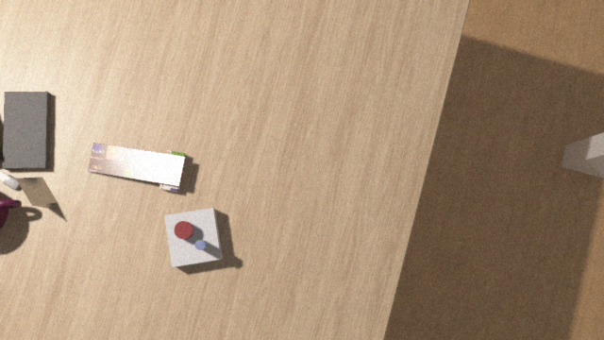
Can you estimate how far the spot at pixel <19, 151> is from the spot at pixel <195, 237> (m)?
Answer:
0.34 meters
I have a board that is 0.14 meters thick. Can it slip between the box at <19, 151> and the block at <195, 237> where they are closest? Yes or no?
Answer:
Yes
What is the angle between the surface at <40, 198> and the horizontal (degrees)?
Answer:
77°
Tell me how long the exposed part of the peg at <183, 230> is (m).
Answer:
0.03 meters
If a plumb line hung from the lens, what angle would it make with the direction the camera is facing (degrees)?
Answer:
7°
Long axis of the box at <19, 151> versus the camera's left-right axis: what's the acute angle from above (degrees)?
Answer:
89°
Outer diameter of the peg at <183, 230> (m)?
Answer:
0.03 meters
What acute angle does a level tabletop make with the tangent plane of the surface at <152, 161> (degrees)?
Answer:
10°
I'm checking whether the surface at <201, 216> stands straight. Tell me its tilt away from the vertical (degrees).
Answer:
90°
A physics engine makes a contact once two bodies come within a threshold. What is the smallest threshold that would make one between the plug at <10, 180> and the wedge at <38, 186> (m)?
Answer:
0.02 meters
